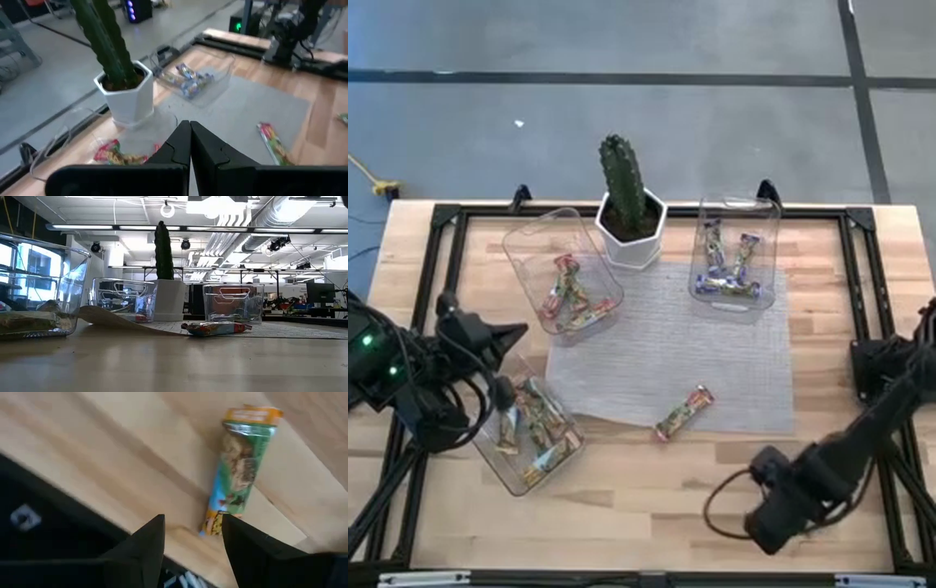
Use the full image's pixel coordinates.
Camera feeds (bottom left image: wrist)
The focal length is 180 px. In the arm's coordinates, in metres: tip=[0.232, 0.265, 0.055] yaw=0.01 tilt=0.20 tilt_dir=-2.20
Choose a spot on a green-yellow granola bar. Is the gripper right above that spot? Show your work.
Green-yellow granola bar: pixel (239, 473)
Going straight down, the gripper lands at: (196, 475)
Gap right in the picture ≈ 0.034 m
Gap up in the picture ≈ 0.011 m
Picture right, in the arm's axes = (cos(yaw), sin(yaw)) = (cos(0.01), sin(0.01)) = (1.000, 0.010)
Picture up, in the arm's axes = (-sin(yaw), cos(yaw)) = (-0.010, 1.000)
Move = gap right × picture right + gap up × picture up = 0.034 × (1.000, 0.010) + 0.011 × (-0.010, 1.000) = (0.034, 0.011) m
Goal = tip + move = (0.232, 0.265) + (0.034, 0.011) = (0.266, 0.276) m
Distance to move = √(0.034² + 0.011²) = 0.036 m
Lined up (within 0.02 m)? 0.036 ≥ 0.02, so no
